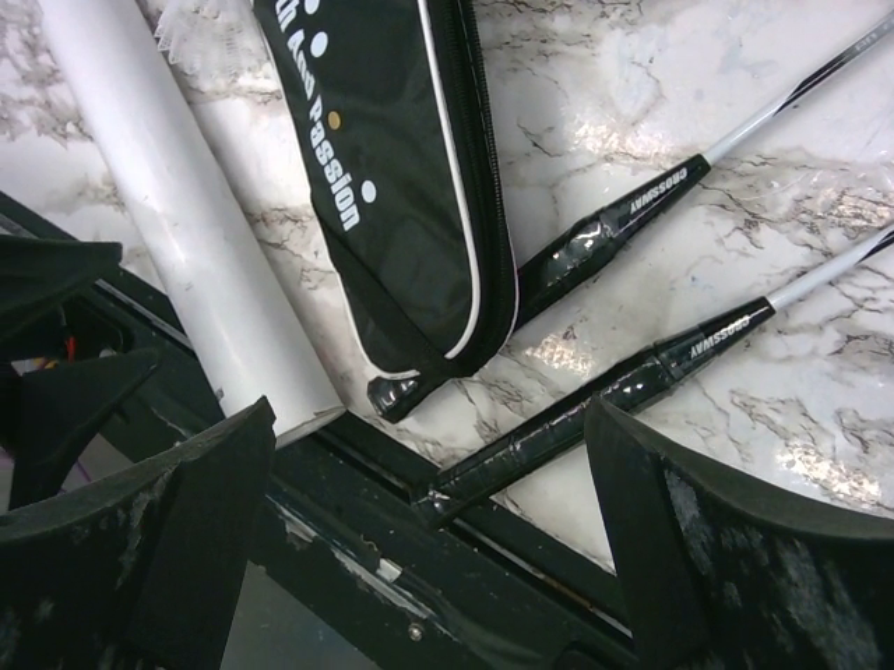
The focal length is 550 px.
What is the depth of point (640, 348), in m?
0.266
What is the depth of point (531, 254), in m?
0.286
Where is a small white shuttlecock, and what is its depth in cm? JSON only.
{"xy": [213, 38], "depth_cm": 37.1}
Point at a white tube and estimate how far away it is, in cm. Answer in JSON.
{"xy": [253, 348], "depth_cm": 31.3}
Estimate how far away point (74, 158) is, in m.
0.465
